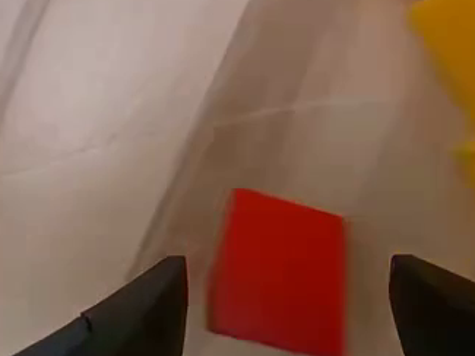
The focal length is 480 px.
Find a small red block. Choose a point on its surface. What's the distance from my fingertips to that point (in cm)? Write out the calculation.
Where the fingertips would meet: pixel (284, 281), depth ≈ 11.0 cm
Small red block: pixel (279, 276), depth ≈ 11.0 cm
Ahead = object depth - fingertip depth = 11.0 - 11.0 = 0.0 cm
Right of the fingertips ≈ -0.1 cm
Down from the fingertips ≈ -0.1 cm
Total distance = √(ahead² + right² + down²) = √(0.0² + (-0.1)² + (-0.1)²) = 0.1 cm
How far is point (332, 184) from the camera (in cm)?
12.3
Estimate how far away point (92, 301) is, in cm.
12.0
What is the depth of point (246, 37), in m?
0.115
